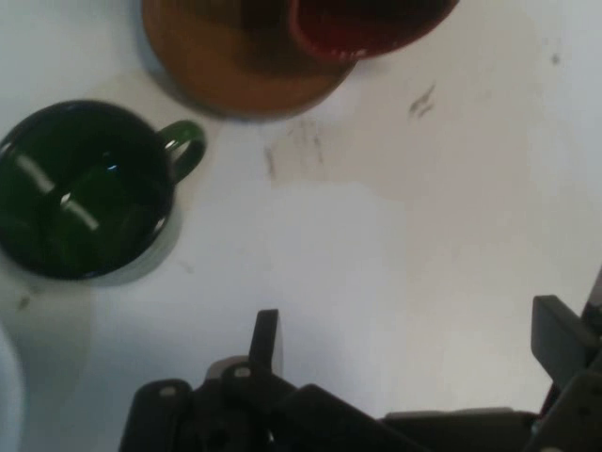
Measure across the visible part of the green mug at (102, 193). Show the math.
True span ≈ 8.3 cm
Endpoints: (102, 102), (102, 275)
Apparent span = 275 - 102 = 173 px
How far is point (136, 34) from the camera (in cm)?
36.0
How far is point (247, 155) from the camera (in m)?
0.35
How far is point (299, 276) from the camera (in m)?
0.34
